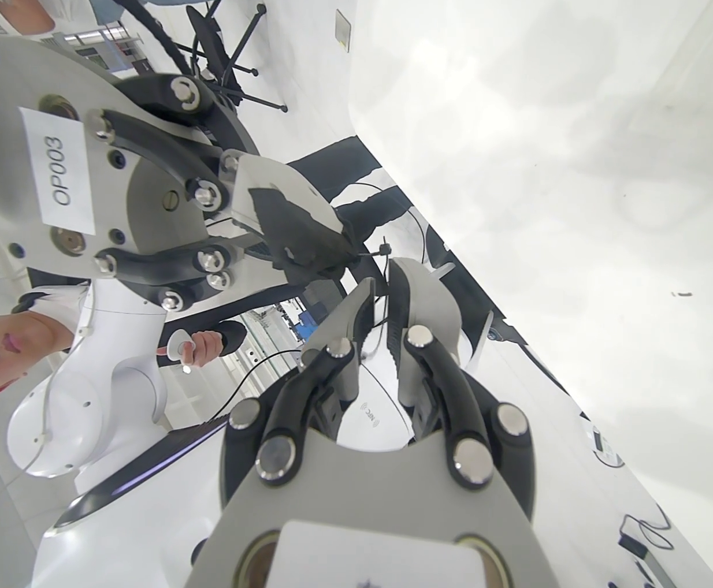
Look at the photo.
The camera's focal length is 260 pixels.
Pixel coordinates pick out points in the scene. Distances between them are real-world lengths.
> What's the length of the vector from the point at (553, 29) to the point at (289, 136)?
282.6 cm.
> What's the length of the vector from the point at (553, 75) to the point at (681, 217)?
14.9 cm.
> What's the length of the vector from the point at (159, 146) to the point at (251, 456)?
9.5 cm.
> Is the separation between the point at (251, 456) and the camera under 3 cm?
No.
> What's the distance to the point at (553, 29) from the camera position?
17.1 cm.
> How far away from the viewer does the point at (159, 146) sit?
8.4 cm.
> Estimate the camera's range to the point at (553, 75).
18.7 cm.
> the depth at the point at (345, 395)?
8.8 cm.
